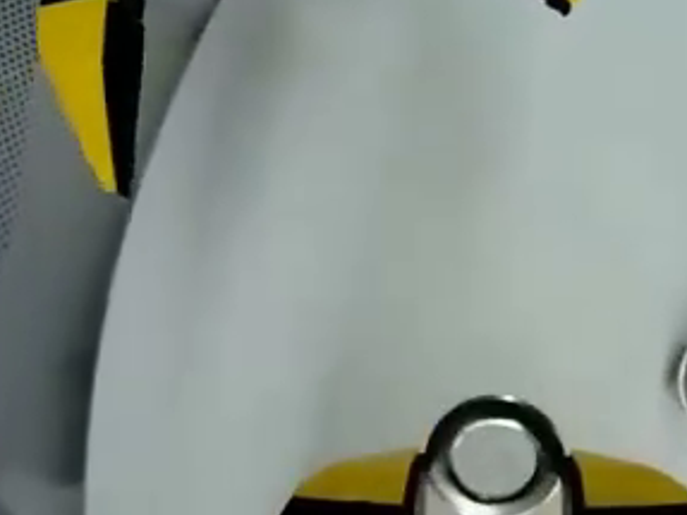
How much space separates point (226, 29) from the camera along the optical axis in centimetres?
23.1

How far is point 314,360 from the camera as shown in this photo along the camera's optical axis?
18.5cm

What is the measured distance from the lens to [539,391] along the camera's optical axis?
16.2cm

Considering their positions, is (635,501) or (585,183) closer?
(635,501)

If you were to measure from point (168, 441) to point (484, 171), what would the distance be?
167mm

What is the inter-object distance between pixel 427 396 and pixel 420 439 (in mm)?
16

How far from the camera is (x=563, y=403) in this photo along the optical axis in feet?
0.52

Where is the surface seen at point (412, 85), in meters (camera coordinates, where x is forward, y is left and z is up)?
(0.199, -0.027, 0.071)

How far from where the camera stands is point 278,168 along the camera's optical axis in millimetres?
205

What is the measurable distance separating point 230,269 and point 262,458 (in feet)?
0.24

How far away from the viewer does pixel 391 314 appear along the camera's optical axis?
181 millimetres

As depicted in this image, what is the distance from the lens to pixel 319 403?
18.1 centimetres

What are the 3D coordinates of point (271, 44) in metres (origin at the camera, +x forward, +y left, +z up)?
(0.222, 0.037, 0.097)

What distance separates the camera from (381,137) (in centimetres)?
19.7

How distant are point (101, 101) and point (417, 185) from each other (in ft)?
0.40

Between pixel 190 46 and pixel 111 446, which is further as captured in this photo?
pixel 190 46

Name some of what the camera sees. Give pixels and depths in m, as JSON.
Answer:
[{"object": "washer", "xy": [494, 410], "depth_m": 0.123}]

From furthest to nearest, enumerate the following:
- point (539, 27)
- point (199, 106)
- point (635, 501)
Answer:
1. point (199, 106)
2. point (539, 27)
3. point (635, 501)
